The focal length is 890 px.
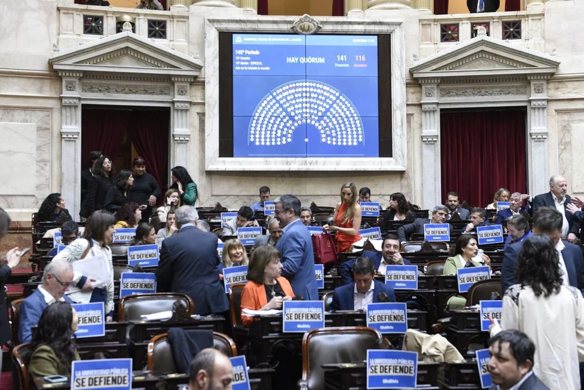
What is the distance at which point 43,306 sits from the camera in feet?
18.6

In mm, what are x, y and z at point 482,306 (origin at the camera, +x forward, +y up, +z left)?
(6379, -801, -1373)

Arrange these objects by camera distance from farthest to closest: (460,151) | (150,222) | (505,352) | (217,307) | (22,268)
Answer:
(460,151) → (22,268) → (150,222) → (217,307) → (505,352)

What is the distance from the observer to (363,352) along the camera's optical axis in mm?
5992

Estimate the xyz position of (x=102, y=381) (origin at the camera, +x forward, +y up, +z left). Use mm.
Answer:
(4738, -997, 1014)

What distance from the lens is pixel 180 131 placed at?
15336 millimetres

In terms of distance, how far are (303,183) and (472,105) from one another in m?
3.36

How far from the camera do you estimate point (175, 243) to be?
698 centimetres

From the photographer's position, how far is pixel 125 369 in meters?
4.81

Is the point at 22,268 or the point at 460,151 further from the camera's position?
the point at 460,151

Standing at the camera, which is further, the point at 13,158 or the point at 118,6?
the point at 118,6

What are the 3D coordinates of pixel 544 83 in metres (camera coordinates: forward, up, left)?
(15.55, 1.95, -4.43)

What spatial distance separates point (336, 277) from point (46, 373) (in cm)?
403

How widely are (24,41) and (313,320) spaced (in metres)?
10.00

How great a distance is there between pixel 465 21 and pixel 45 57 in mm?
7373

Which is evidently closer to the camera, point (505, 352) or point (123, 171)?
point (505, 352)

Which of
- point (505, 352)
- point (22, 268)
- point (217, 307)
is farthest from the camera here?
point (22, 268)

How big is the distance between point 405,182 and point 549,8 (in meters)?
3.99

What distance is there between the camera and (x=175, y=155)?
50.3 ft

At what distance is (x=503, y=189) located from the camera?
14.2 m

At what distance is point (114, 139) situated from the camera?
51.4 ft

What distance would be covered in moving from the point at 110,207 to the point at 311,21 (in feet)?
18.6

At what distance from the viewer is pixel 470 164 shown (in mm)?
16344
